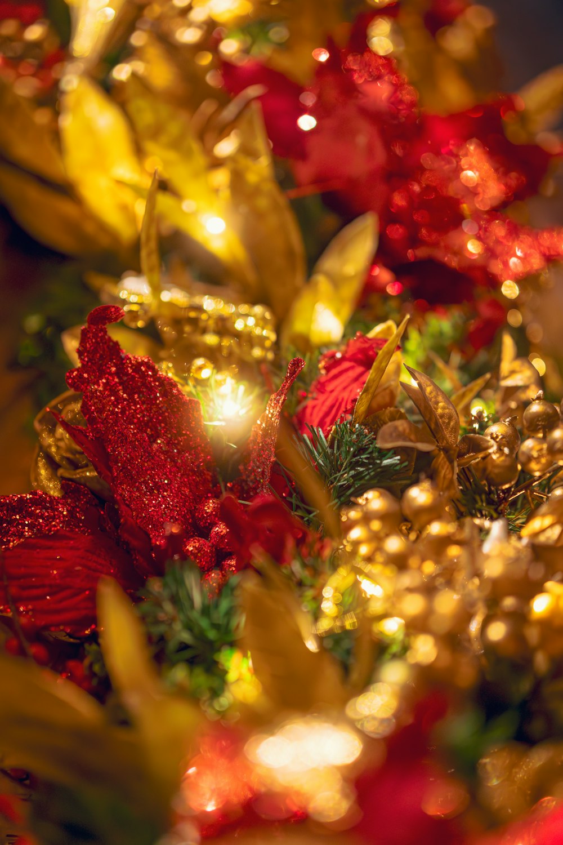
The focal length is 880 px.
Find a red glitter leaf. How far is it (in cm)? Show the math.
Location: (140, 434)
Edge pixels: (89, 316), (186, 536)
Size in pixels = sqrt((186 - 89)^2 + (536 - 316)^2) = 240 px
True size: about 8.0 cm
Depth = focal length * true size / size in pixels = 880 * 8.0 / 240 = 29.3 cm
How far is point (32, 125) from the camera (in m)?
0.446
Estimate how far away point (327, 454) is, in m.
0.296
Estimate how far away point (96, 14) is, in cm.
49.1
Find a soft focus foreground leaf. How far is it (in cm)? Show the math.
Location: (145, 690)
Edge pixels: (103, 582), (177, 785)
Size in pixels = sqrt((177 - 103)^2 + (785 - 582)^2) = 216 px
True size: about 5.5 cm
Depth = focal length * true size / size in pixels = 880 * 5.5 / 216 = 22.4 cm
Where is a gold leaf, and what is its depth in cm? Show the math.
Location: (264, 216)
Edge pixels: (242, 112), (286, 314)
Size in pixels = sqrt((286 - 242)^2 + (314 - 112)^2) = 207 px
True size: about 9.8 cm
Depth = focal length * true size / size in pixels = 880 * 9.8 / 207 = 41.7 cm
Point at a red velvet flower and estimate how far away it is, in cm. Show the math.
Location: (338, 383)
Edge pixels: (304, 434), (370, 337)
Size in pixels = sqrt((370 - 304)^2 + (434 - 337)^2) = 117 px
True size: about 4.3 cm
Depth = focal length * true size / size in pixels = 880 * 4.3 / 117 = 32.3 cm
